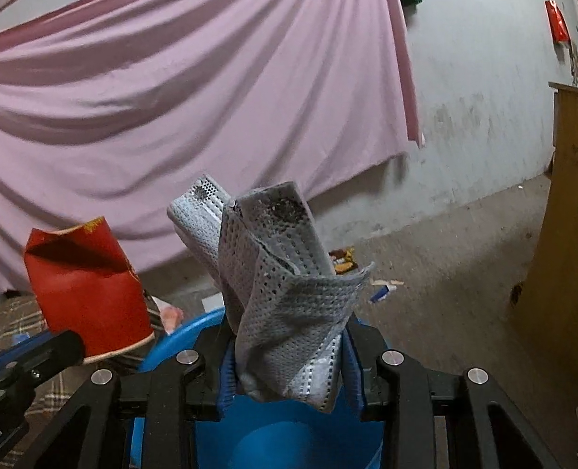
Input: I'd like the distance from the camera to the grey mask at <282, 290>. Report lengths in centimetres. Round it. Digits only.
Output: 7
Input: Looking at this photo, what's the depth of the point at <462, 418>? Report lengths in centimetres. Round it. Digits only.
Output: 5
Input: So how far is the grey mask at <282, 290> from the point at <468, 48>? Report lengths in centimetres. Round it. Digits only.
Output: 157
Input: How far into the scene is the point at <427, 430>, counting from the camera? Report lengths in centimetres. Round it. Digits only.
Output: 5
